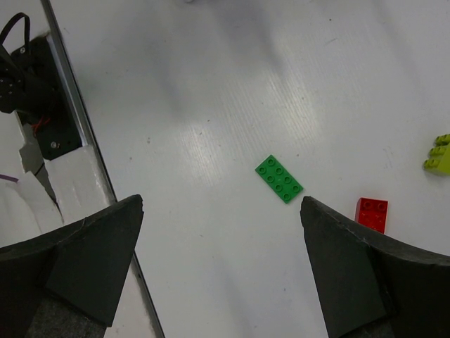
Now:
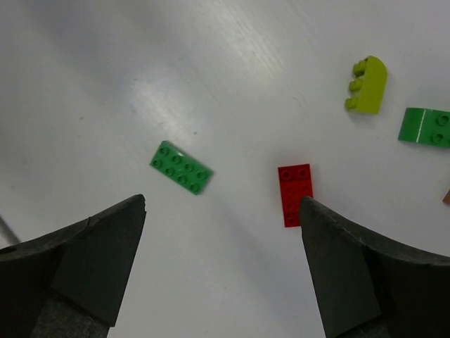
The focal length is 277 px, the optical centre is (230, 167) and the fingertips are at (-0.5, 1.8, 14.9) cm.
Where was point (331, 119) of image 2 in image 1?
[410, 172]
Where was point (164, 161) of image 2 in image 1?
[268, 170]
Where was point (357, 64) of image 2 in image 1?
[442, 136]
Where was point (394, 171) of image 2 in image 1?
out of view
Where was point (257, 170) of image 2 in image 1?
[341, 197]
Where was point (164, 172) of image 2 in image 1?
[265, 179]
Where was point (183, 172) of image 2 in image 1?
[281, 182]
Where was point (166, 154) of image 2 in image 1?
[272, 165]
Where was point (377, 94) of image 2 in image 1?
out of view
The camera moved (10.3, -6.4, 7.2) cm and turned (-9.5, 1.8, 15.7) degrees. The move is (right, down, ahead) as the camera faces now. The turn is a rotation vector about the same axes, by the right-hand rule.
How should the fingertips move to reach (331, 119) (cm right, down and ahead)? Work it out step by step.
Same point in image 1: (410, 172)
Lens distortion: small
Without the rotation = (410, 172) rotated by (9.5, -1.8, -15.7) degrees = (391, 78)
Parallax in x = 391 - 331 = 60 px
Pixels from centre = 391 - 230 = 161 px
Depth = (focal length × move right - pixels from centre × move ahead) / parallax = (277 × 10.3 - 161 × 7.2) / 60 = (2853.1 - 1159.2) / 60 = 1693.9 / 60 = 28.2 cm
Right of the camera = (x - centre x) × depth / focal length = (331 - 230) × 28.2 / 277 = 10.3 cm
Down from the camera = (y - centre y) × depth / focal length = (119 - 167) × 28.2 / 277 = -4.9 cm
Offset = (right, down, depth) - fingertips = (10.3, -4.9, 28.2) - (-0.5, 1.8, 14.9) = (10.8, -6.7, 13.3) cm
Would closing now pinch that exact spot? no
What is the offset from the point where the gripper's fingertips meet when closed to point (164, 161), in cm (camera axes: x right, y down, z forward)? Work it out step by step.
Same point in image 1: (268, 170)
Lens distortion: small
Without the rotation = (268, 170) rotated by (9.5, -1.8, -15.7) degrees = (253, 115)
Parallax in x = 253 - 164 = 89 px
Pixels from centre = 253 - 230 = 23 px
Depth = (focal length × move right - pixels from centre × move ahead) / parallax = (277 × 10.3 - 23 × 7.2) / 89 = (2853.1 - 165.6) / 89 = 2687.5 / 89 = 30.2 cm
Right of the camera = (x - centre x) × depth / focal length = (164 - 230) × 30.2 / 277 = -7.2 cm
Down from the camera = (y - centre y) × depth / focal length = (161 - 167) × 30.2 / 277 = -0.7 cm
Offset = (right, down, depth) - fingertips = (-7.2, -0.7, 30.2) - (-0.5, 1.8, 14.9) = (-6.7, -2.5, 15.3) cm
Would closing now pinch that exact spot? no
